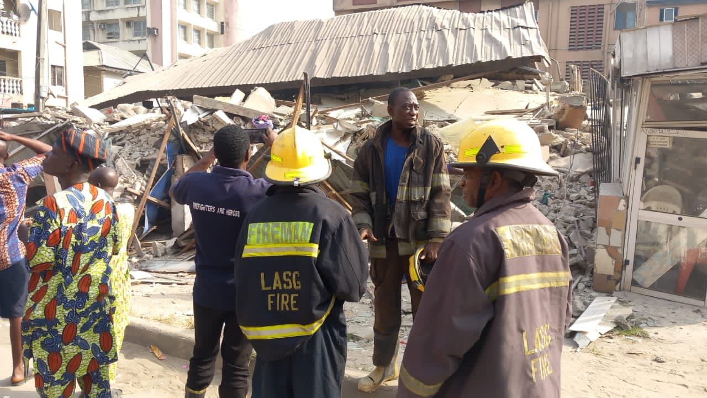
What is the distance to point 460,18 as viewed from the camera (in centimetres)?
1551

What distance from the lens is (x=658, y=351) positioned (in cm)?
445

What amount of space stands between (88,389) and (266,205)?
1765mm

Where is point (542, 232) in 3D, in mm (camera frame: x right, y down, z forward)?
(641, 116, 1764)

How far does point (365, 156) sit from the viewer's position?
3.38 metres

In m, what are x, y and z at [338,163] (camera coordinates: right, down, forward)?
(-0.22, -0.52, 7.52)

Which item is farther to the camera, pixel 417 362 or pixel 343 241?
pixel 343 241

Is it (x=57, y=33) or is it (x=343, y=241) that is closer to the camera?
(x=343, y=241)

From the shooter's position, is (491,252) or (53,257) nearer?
(491,252)

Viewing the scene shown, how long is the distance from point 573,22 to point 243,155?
105 ft

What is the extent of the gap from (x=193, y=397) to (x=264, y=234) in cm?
128

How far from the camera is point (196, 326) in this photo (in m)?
2.92

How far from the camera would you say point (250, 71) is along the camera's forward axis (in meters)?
15.4

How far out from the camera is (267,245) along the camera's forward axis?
2.29 meters

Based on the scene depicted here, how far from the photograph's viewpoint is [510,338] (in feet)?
5.36

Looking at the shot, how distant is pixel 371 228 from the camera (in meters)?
3.28

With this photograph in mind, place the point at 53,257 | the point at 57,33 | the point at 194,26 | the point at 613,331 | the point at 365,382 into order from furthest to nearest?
1. the point at 194,26
2. the point at 57,33
3. the point at 613,331
4. the point at 365,382
5. the point at 53,257

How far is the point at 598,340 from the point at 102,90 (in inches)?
1450

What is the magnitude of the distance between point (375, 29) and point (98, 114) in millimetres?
8304

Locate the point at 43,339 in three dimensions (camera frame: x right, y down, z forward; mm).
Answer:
(-1717, 780, 2877)

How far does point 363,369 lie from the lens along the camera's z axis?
12.6ft

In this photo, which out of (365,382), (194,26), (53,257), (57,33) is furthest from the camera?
(194,26)

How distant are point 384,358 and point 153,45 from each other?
4461cm
